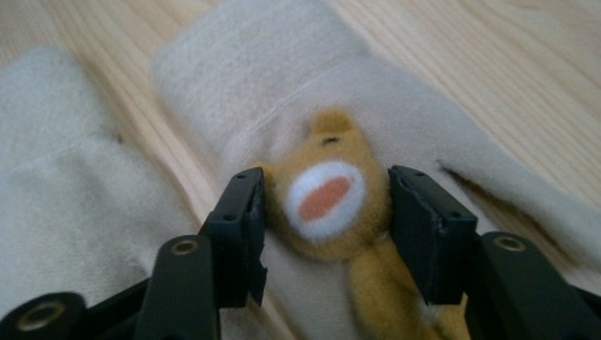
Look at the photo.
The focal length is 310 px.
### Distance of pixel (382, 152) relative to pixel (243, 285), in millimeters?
61

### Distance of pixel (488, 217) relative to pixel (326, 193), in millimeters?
54

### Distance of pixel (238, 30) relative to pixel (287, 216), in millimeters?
81

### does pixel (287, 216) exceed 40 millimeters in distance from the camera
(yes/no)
Yes

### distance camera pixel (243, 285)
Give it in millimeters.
69

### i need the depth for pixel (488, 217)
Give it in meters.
0.099

